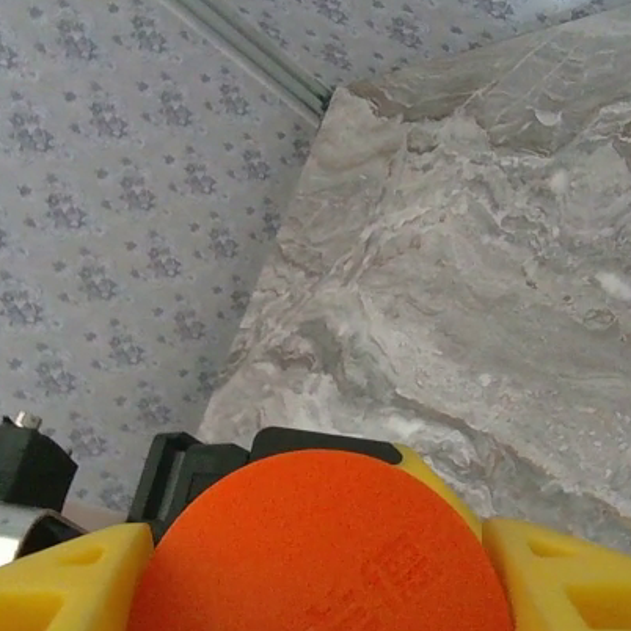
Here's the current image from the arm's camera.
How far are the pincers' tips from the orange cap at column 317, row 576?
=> 0.014 m
